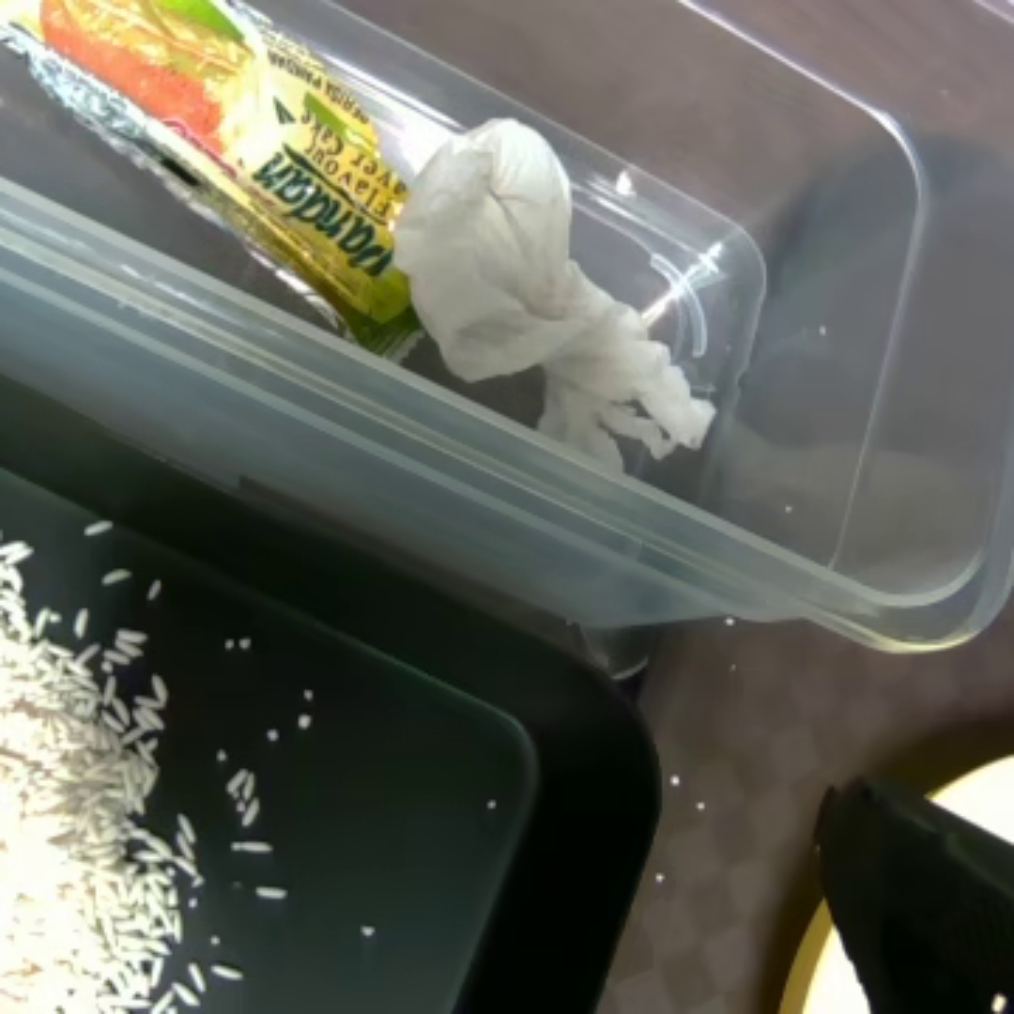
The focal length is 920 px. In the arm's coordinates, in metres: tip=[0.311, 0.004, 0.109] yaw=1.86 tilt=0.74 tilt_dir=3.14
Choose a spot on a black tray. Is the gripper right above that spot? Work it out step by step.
Black tray: pixel (468, 719)
Where the gripper would land: (251, 783)
Gap right in the picture ≈ 0.050 m
Gap up in the picture ≈ 0.015 m
Picture right, in the arm's axes = (cos(yaw), sin(yaw)) = (cos(1.86), sin(1.86)) = (-0.285, 0.958)
Picture up, in the arm's axes = (-sin(yaw), cos(yaw)) = (-0.958, -0.285)
Move = gap right × picture right + gap up × picture up = 0.050 × (-0.285, 0.958) + 0.015 × (-0.958, -0.285) = (-0.029, 0.044) m
Goal = tip + move = (0.311, 0.004) + (-0.029, 0.044) = (0.282, 0.048) m
Distance to move = √((-0.029)² + 0.044²) = 0.053 m
Lined up (within 0.02 m)? 0.053 ≥ 0.02, so no
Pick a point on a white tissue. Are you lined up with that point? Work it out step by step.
White tissue: pixel (511, 308)
Where the gripper would land: (251, 783)
Gap right in the picture ≈ 0.044 m
Gap up in the picture ≈ 0.099 m
Picture right, in the arm's axes = (cos(yaw), sin(yaw)) = (cos(1.86), sin(1.86)) = (-0.285, 0.958)
Picture up, in the arm's axes = (-sin(yaw), cos(yaw)) = (-0.958, -0.285)
Move = gap right × picture right + gap up × picture up = 0.044 × (-0.285, 0.958) + 0.099 × (-0.958, -0.285) = (-0.107, 0.014) m
Goal = tip + move = (0.311, 0.004) + (-0.107, 0.014) = (0.204, 0.018) m
Distance to move = √((-0.107)² + 0.014²) = 0.108 m
Lined up (within 0.02 m)? 0.108 ≥ 0.02, so no
